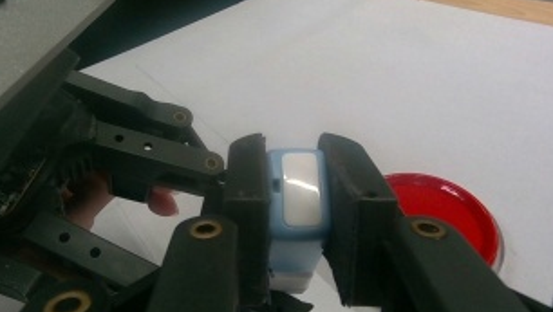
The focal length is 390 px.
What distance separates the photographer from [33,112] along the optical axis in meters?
0.094

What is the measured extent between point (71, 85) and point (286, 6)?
1.334ft

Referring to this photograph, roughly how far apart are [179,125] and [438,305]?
109mm

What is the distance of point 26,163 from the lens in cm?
10.9

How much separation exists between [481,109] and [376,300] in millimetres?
253

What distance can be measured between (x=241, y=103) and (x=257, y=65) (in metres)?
0.064

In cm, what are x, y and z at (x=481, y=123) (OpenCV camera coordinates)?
(14.2, -2.3, 27.8)

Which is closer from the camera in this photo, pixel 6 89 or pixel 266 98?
pixel 6 89

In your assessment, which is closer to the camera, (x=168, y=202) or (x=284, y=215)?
(x=284, y=215)

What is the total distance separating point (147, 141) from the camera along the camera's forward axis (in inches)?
5.29

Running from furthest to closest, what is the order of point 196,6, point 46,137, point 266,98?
1. point 196,6
2. point 266,98
3. point 46,137

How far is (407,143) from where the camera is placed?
0.274 m

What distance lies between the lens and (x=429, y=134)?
0.278 metres

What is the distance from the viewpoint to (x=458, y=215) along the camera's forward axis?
20.8 centimetres

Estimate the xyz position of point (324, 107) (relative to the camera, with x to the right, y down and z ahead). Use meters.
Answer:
(0.038, -0.040, 0.320)

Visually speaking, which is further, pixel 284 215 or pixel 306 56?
pixel 306 56

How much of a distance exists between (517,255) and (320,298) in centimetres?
10.0

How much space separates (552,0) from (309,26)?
1.469m

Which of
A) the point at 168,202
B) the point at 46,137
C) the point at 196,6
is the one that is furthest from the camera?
the point at 196,6

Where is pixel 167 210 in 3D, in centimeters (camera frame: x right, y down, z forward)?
(-4.7, 2.3, 16.7)

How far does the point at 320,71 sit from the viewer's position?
36.5 cm

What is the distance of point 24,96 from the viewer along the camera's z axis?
89 mm

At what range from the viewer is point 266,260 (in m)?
0.079
